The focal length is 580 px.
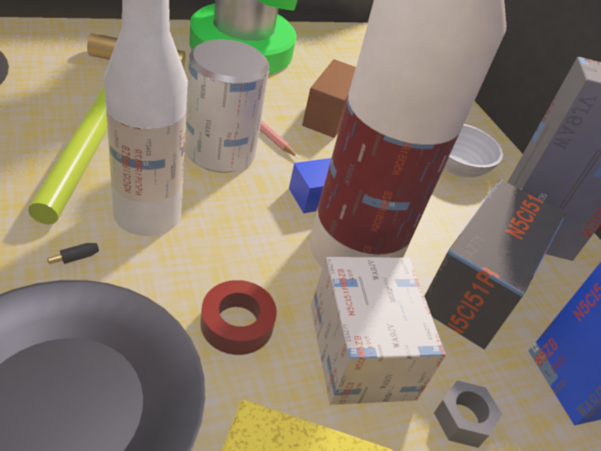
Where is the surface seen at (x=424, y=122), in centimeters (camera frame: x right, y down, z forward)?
(8.3, -6.9, 38.8)

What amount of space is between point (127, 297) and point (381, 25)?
0.26 metres

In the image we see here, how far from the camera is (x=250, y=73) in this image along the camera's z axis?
51.4 cm

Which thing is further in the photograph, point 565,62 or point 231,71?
point 565,62

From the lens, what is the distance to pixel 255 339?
0.43m

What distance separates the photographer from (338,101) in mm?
626

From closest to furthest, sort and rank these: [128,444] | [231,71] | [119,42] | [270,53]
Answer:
[128,444] < [119,42] < [231,71] < [270,53]

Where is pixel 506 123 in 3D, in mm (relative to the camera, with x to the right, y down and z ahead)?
(298, -147, 830)

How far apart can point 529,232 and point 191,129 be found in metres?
0.32

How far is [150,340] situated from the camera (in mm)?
416

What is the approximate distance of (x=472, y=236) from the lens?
0.46 meters

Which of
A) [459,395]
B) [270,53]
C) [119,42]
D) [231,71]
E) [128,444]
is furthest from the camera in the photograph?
[270,53]

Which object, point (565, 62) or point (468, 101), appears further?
point (565, 62)

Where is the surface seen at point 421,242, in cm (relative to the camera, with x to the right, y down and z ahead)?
(11.8, 1.6, 56.0)

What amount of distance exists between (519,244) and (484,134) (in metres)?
0.23

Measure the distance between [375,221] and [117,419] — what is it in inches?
9.23

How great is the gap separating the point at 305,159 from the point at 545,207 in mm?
246

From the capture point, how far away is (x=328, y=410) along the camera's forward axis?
1.364ft

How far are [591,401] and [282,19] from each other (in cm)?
58.6

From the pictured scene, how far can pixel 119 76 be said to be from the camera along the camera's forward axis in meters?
0.40

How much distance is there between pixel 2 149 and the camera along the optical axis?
0.55m

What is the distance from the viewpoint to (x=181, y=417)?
1.233 feet

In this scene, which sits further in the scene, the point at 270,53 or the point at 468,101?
the point at 270,53
